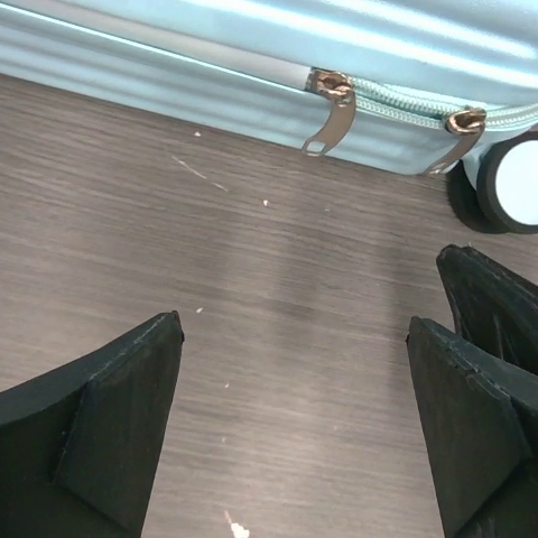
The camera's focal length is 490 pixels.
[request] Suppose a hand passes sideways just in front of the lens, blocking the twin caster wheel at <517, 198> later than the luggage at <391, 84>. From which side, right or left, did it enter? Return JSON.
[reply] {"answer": "left"}
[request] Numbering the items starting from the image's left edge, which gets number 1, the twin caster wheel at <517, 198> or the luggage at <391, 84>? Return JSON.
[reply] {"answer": "the luggage"}
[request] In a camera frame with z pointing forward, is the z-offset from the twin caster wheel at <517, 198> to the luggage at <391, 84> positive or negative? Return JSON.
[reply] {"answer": "negative"}
